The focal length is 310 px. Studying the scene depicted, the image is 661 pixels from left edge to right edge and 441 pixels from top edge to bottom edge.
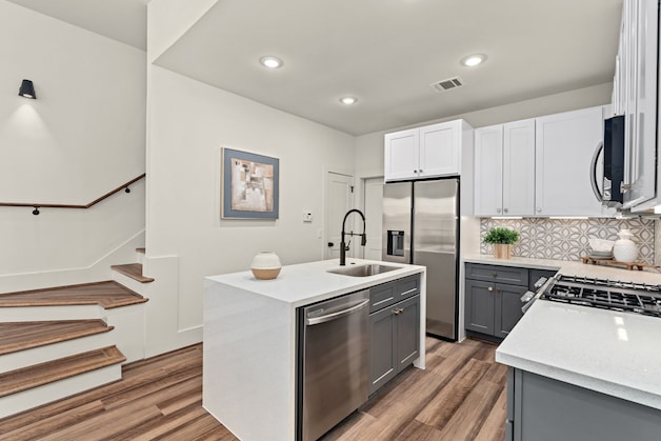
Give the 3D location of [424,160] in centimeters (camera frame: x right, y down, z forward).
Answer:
(113, -72, 372)

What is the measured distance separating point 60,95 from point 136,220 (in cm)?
148

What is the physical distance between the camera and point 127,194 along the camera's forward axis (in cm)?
370

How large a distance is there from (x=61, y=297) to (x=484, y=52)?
4.33 meters

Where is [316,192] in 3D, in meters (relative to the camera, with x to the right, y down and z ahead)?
(-0.21, -0.42, 4.60)

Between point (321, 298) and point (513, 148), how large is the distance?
293cm

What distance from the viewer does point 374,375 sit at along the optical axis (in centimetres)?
222

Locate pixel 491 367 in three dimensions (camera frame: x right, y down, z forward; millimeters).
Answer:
(1454, 1336, 2823)

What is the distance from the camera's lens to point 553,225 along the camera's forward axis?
350 cm

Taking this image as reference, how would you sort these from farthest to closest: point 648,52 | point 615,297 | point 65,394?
point 65,394 > point 615,297 > point 648,52

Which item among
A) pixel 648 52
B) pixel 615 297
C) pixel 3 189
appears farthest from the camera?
pixel 3 189

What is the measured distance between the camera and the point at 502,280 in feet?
10.8

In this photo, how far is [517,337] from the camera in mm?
1126

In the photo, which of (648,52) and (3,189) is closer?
(648,52)

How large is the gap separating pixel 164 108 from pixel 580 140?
407 cm

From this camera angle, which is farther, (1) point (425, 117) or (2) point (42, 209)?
(1) point (425, 117)

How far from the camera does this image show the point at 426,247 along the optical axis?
11.9 feet

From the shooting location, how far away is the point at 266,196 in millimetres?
3887

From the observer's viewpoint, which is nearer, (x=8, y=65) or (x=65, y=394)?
(x=65, y=394)

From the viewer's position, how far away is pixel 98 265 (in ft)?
11.4

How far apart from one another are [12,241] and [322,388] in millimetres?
3316

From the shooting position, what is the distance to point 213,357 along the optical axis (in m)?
2.05

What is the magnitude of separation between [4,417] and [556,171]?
4892 mm
